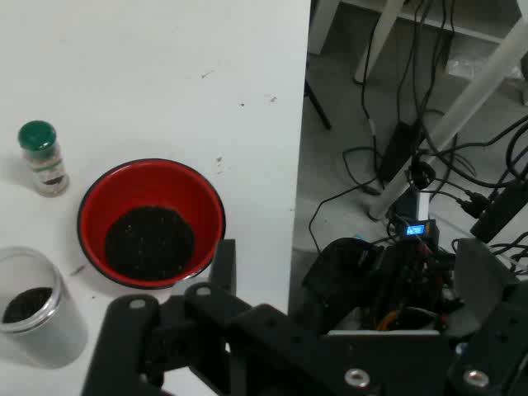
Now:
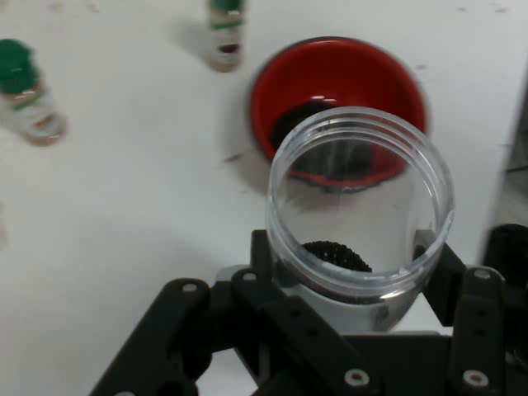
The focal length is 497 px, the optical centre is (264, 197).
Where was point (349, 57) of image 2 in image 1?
[155, 172]
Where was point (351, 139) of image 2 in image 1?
hidden
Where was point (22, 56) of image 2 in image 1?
out of view
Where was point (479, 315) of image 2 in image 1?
on the gripper
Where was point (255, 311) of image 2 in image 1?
on the gripper
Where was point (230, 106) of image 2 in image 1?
[65, 225]
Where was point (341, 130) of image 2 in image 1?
hidden
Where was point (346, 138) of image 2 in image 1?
hidden
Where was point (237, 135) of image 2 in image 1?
[76, 250]
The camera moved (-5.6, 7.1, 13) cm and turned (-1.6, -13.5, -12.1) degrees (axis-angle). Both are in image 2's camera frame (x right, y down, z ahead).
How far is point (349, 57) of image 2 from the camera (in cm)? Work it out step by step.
Match in image 1: (155, 172)
Lens distortion: small
Without the rotation = (155, 172) rotated by (1.6, 13.5, 12.1) degrees = (282, 149)
Parallax in y = 149 - 57 = 92 px
Pixels from centre = 149 - 197 = -48 px
Depth = (focal length * move down - pixels from centre * move ahead) / parallax = (497 * 7.1 - (-48) * 13) / 92 = (3528.7 - (-624)) / 92 = 4152.7 / 92 = 45.1 cm
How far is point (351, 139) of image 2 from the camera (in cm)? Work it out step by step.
Match in image 1: hidden, so can't triangulate
Estimated depth ≈ 19.0 cm
